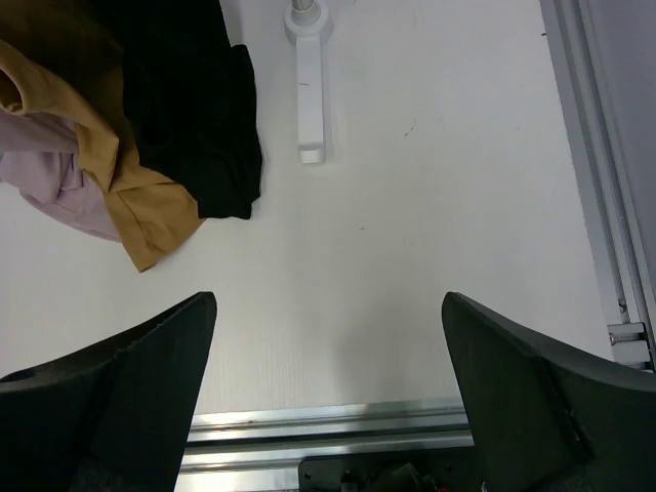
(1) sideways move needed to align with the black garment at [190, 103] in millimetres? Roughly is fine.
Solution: left by 148
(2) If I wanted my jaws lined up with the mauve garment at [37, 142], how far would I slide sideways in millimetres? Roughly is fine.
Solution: left by 292
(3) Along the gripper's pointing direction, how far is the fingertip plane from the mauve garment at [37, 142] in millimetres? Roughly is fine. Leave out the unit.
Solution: 258
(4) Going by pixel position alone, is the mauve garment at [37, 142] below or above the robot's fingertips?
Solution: above
